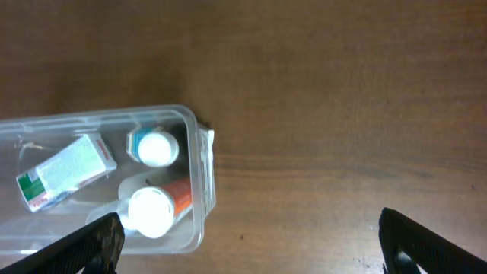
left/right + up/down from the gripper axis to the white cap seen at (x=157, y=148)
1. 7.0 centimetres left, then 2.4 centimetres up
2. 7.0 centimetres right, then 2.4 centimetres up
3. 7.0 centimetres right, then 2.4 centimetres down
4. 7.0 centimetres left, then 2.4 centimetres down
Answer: 4
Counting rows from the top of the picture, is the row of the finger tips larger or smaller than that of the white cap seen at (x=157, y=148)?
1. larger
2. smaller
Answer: 1
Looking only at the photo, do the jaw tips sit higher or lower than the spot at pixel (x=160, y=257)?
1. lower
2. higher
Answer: 2
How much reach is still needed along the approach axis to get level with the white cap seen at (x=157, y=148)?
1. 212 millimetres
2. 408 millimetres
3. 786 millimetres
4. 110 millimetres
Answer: 4
